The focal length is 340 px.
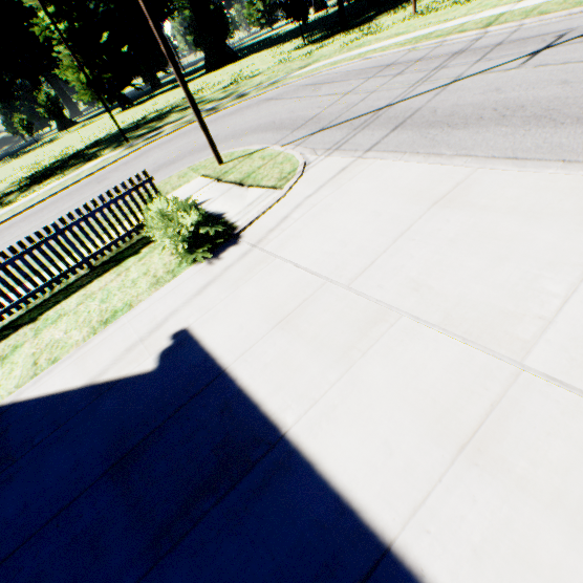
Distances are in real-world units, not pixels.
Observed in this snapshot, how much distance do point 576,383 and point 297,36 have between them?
4913 centimetres

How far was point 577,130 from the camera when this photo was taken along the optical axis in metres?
5.49

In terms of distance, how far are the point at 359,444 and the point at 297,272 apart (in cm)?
282

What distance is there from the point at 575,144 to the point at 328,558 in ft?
21.3

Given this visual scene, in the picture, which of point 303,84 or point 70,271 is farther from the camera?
point 303,84

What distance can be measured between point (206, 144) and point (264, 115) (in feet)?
8.94

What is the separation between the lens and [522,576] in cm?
205

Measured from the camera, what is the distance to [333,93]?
12903mm

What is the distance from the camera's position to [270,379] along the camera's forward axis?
3.83 m

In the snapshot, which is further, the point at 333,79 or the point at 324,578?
the point at 333,79

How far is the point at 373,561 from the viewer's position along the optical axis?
2329 mm

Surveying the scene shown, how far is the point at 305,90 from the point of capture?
15.2 metres

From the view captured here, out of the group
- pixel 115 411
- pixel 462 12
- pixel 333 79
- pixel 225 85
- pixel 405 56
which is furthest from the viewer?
pixel 225 85

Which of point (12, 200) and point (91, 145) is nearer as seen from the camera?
point (12, 200)

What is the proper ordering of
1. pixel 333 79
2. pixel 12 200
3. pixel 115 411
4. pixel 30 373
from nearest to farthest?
pixel 115 411
pixel 30 373
pixel 333 79
pixel 12 200

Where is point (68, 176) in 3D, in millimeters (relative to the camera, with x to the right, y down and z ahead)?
(-13022, -6694, 19558)

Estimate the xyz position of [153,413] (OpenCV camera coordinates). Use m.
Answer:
(-1.67, 1.48, 4.01)

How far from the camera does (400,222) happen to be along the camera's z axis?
5.16m

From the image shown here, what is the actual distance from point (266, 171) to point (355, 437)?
735 cm

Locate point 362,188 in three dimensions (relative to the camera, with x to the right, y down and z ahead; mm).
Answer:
(1339, -1956, 6424)

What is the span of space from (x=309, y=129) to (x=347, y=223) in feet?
20.8

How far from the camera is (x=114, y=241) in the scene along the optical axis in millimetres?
8219

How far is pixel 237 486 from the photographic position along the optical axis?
3.03 metres
